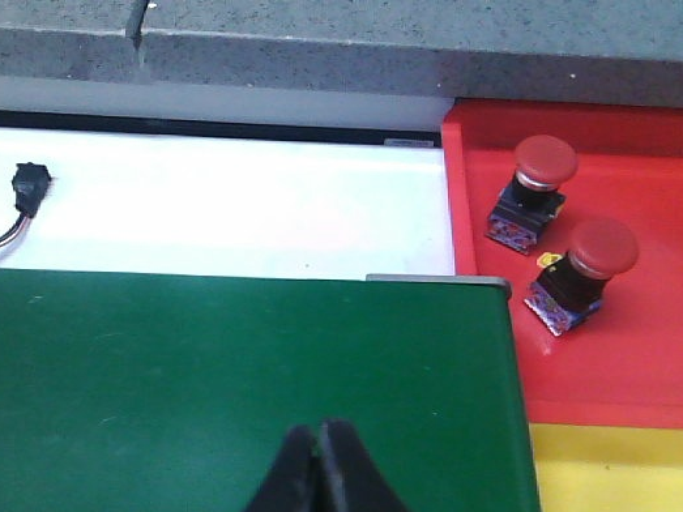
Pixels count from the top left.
The Euclidean distance from the gripper fingertips to the yellow tray near [606, 477] is 30.1 cm.
Aiming the end effector at the red button near [547, 160] requires, in the camera image, a move up.
Measured from the fingertips, the red tray near [649, 362] is 34.8 cm away.
The fingertips would draw level with the red button near [547, 160] after a forward move of 29.2 cm.
